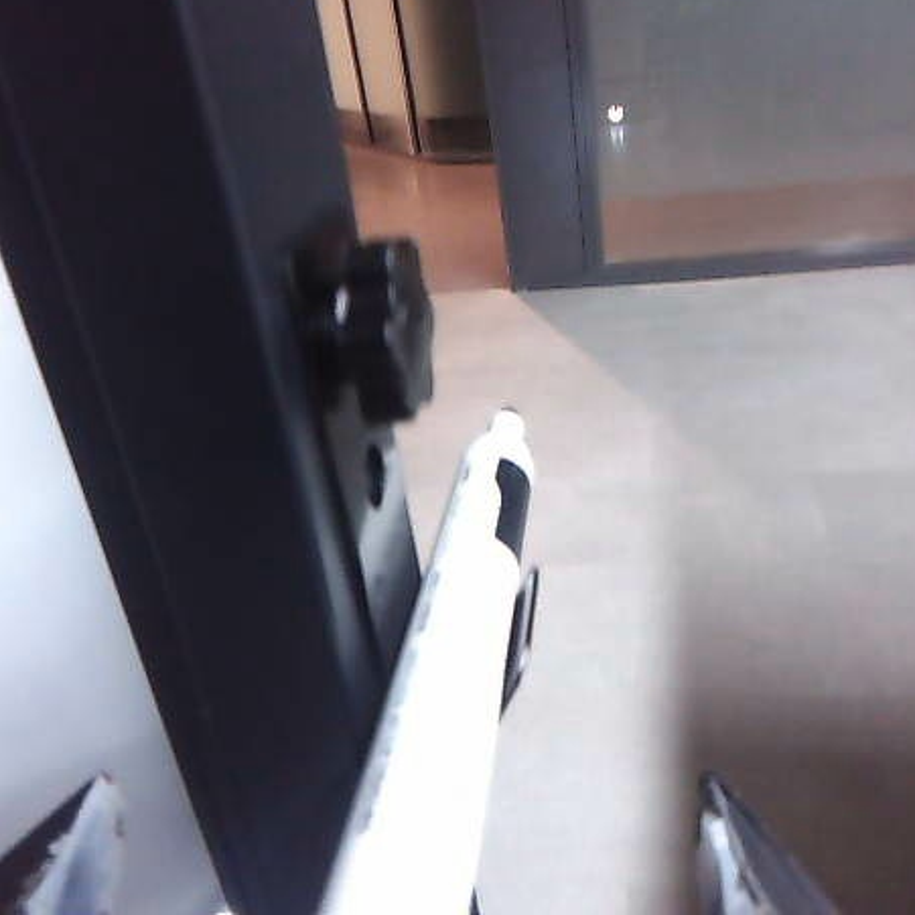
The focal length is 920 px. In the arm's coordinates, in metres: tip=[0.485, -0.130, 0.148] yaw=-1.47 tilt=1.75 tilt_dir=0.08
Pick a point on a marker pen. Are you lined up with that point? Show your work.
Marker pen: at (455, 652)
Going straight down, the gripper lands at: (423, 855)
Offset right in the image ~ 0.001 m
Offset up in the image ~ 0.031 m
Image right, in the arm's axes = (cos(yaw), sin(yaw)) = (cos(-1.47), sin(-1.47)) = (0.101, -0.995)
Image up, in the arm's axes = (-sin(yaw), cos(yaw)) = (0.995, 0.101)
Move = offset right * image right + offset up * image up = 0.001 * (0.101, -0.995) + 0.031 * (0.995, 0.101) = (0.031, 0.002) m
New position = tip + move = (0.485, -0.130) + (0.031, 0.002) = (0.516, -0.128) m
Distance to move = sqrt(0.031**2 + 0.002**2) = 0.031 m
Lined up (within 0.02 m)? 0.031 >= 0.02, so no
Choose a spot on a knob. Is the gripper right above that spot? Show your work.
Knob: at (368, 329)
Going straight down, the gripper lands at: (423, 855)
Offset right in the image ~ -0.002 m
Offset up in the image ~ 0.027 m
Image right, in the arm's axes = (cos(yaw), sin(yaw)) = (cos(-1.47), sin(-1.47)) = (0.101, -0.995)
Image up, in the arm's axes = (-sin(yaw), cos(yaw)) = (0.995, 0.101)
Move = offset right * image right + offset up * image up = -0.002 * (0.101, -0.995) + 0.027 * (0.995, 0.101) = (0.027, 0.005) m
New position = tip + move = (0.485, -0.130) + (0.027, 0.005) = (0.512, -0.125) m
Distance to move = sqrt(0.027**2 + 0.005**2) = 0.027 m
Lined up (within 0.02 m)? 0.027 >= 0.02, so no
